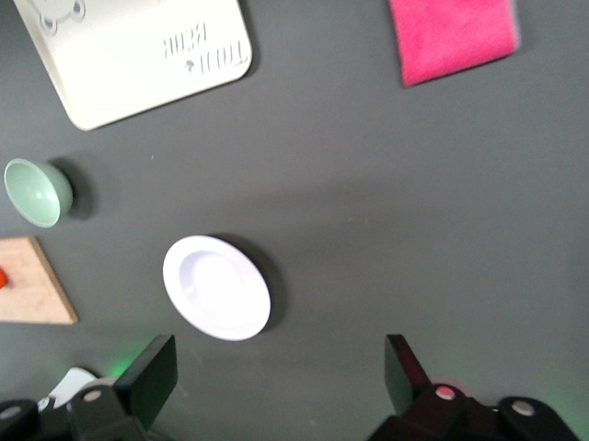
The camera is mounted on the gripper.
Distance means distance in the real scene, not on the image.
- d(pixel (267, 278), pixel (125, 301)): 38.4 cm
- deeper object, pixel (40, 349) vs pixel (116, 157): Pixel (40, 349)
- Euclidean distance pixel (179, 350) to pixel (196, 134): 50.8 cm
